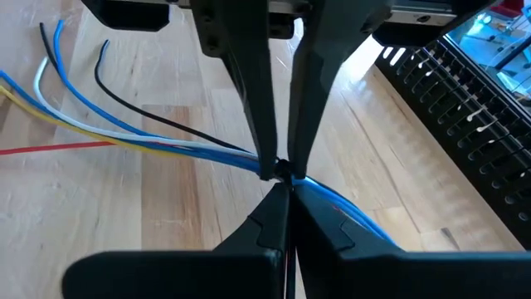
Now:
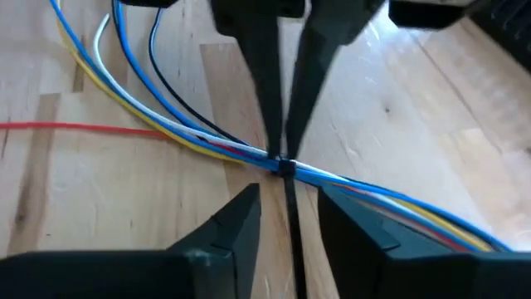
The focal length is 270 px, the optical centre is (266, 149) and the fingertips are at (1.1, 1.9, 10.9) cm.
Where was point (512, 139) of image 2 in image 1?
[430, 218]
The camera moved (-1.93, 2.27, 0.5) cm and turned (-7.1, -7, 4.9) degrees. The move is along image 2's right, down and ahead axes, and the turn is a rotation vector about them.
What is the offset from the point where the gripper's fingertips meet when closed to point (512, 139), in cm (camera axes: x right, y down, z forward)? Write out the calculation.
Match in image 1: (430, 218)
Lens distortion: small
Without the rotation = (430, 218) rotated by (7.1, 7, -4.9) degrees = (479, 171)
Shift in x = 479 − 512 = -33 px
Pixels from centre = 479 − 266 = 213 px
Depth = (focal length × move right − pixels from centre × move ahead) ÷ shift = (270 × (-1.93) − 213 × 0.5) ÷ (-33) = (-521.1 − 106.5) ÷ (-33) = -627.6 ÷ (-33) = 19.0 cm
Right of the camera ≈ 17.5 cm
Down from the camera ≈ -0.7 cm
From the fingertips = (right, down, depth) − fingertips = (17.5, -0.7, 19.0) − (1.1, 1.9, 10.9) = (16.4, -2.6, 8.1) cm
Between the fingers? no
